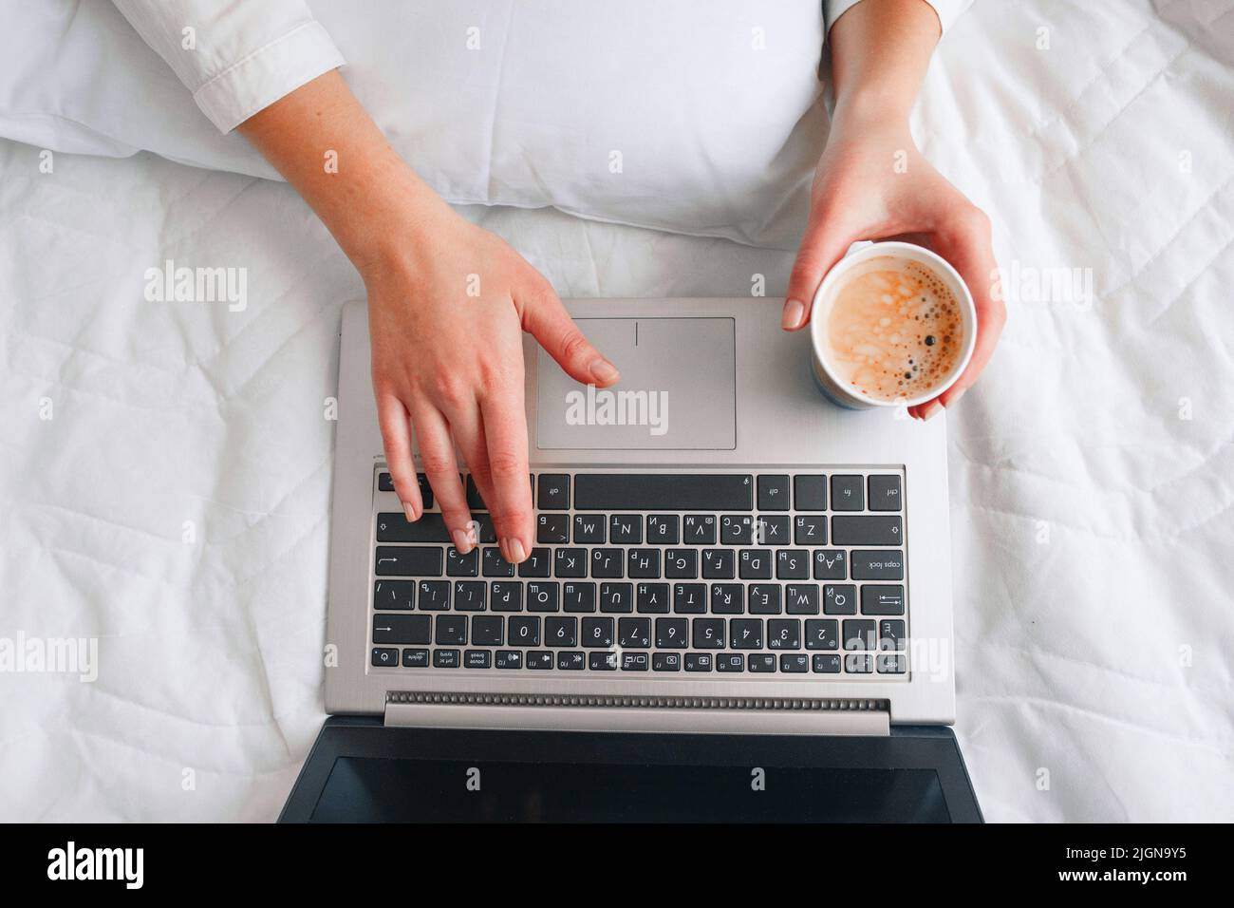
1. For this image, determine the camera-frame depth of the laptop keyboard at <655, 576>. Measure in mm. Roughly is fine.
556 mm
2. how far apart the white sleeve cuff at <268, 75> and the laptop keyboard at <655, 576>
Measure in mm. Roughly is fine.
318 mm
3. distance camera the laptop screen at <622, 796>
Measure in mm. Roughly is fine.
543 mm
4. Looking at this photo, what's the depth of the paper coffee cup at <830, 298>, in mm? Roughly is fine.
525 mm
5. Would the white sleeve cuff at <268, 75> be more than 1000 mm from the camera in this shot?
No
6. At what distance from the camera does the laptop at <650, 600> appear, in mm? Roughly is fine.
554 mm
